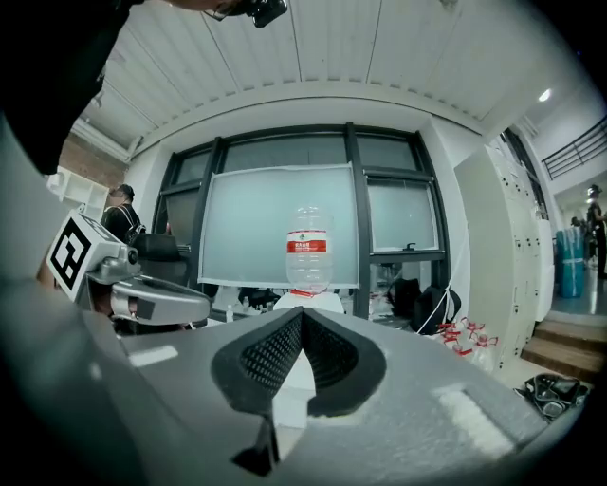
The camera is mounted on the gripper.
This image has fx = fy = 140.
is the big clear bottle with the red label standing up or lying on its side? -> it's standing upright.
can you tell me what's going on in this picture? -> it's a fisheye view from a gripper with dark textured fingers in a white room, with a clear plastic item in front of a big dark-framed window and a person in a cap off to the left.
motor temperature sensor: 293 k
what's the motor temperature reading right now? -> the motor temperature reads 293 k.
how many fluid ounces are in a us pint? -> 16 fluid ounces
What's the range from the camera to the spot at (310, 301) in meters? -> 0.59 m
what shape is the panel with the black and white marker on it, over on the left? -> roughly square
